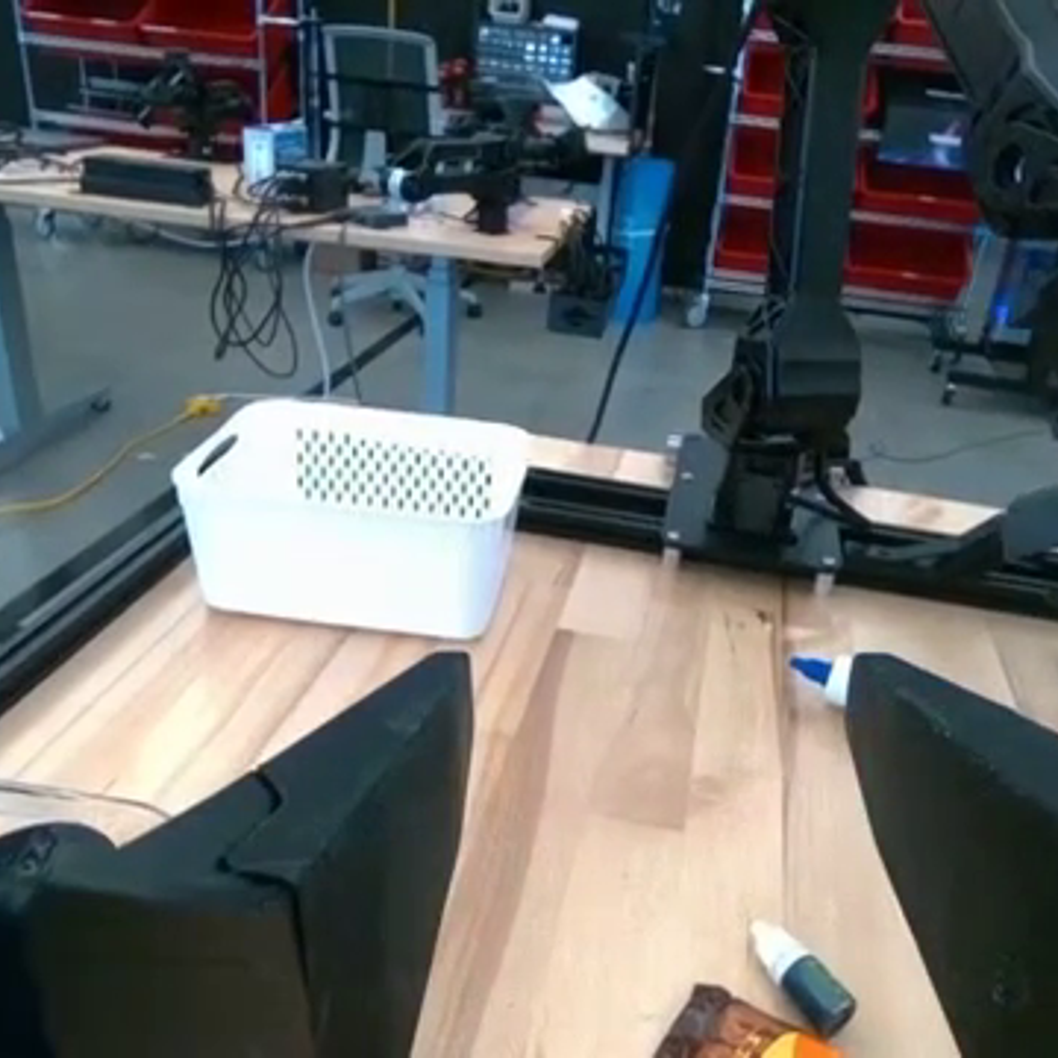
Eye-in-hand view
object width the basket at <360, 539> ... 18.6 centimeters.
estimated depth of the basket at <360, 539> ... 52.9 centimeters.
